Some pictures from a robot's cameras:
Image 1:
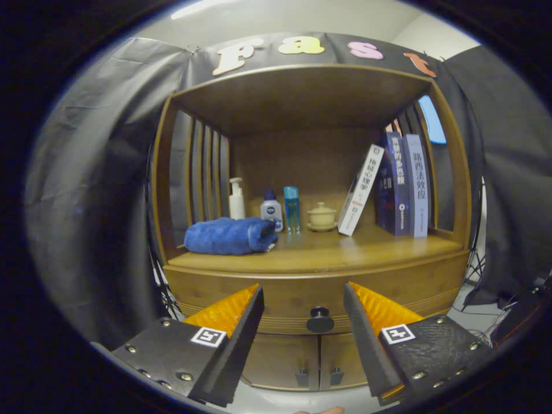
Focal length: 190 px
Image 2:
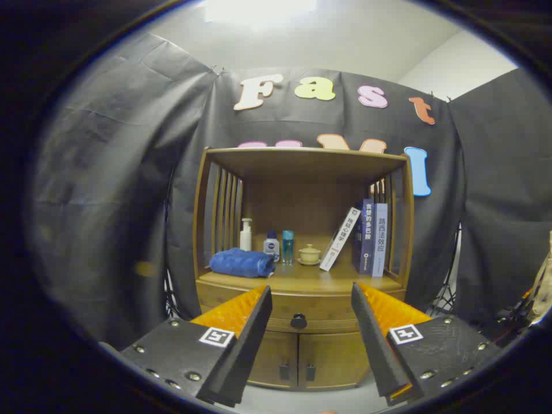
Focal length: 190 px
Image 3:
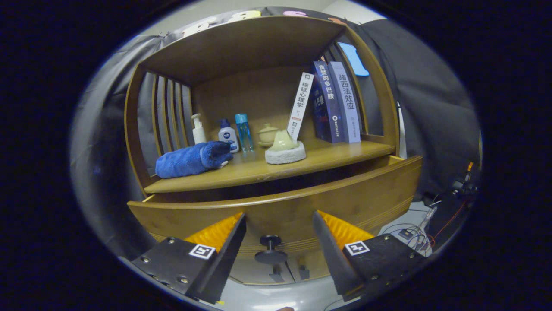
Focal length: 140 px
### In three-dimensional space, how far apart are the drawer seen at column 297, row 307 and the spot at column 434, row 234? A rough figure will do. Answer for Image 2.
My estimate is 872 millimetres.

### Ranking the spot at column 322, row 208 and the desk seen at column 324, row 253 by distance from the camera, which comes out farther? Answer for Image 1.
The spot at column 322, row 208 is deeper.

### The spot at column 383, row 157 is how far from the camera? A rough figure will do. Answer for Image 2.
Approximately 414 millimetres.

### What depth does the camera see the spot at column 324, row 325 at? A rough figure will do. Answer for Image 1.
About 184 millimetres.

